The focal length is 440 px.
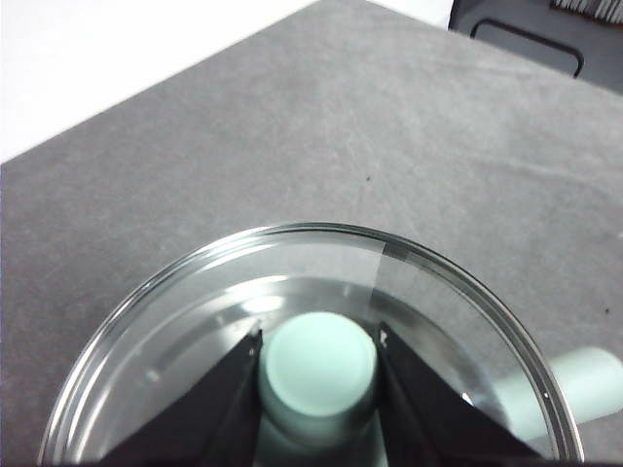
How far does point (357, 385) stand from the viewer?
0.101 m

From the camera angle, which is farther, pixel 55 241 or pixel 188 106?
pixel 188 106

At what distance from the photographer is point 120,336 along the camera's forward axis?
156 mm

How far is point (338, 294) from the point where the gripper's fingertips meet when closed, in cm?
6.1

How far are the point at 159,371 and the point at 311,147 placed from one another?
360 mm

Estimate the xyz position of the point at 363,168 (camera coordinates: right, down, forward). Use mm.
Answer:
(48, -70, 471)

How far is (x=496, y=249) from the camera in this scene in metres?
0.414

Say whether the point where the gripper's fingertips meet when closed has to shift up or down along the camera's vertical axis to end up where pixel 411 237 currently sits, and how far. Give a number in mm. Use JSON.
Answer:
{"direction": "up", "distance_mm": 26}

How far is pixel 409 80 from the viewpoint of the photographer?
1.941ft

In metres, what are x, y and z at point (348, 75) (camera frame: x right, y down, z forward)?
(0.039, -0.210, 0.587)

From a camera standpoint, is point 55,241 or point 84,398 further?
point 55,241

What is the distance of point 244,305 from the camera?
6.97 inches

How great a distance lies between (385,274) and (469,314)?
36 millimetres

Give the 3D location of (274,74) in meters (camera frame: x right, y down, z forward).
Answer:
(-0.058, -0.206, 0.572)

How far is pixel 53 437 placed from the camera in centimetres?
13.3

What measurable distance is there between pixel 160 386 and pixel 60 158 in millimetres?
367

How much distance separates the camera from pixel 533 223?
0.439m

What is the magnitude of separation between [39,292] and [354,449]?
0.325 m

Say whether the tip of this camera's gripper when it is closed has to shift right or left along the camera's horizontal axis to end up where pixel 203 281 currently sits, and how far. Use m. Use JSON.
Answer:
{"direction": "left", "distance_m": 0.046}

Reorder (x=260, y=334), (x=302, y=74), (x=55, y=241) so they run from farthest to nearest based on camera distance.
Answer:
(x=302, y=74) > (x=55, y=241) > (x=260, y=334)

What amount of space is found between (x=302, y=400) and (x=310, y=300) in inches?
3.31

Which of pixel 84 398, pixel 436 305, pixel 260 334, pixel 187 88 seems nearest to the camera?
pixel 260 334

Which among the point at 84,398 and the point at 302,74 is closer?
the point at 84,398

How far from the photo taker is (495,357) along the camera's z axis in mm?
161

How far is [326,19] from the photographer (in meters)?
0.685

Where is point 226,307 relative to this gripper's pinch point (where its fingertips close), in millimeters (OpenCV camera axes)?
(-38, 0, 52)

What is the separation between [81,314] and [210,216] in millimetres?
133
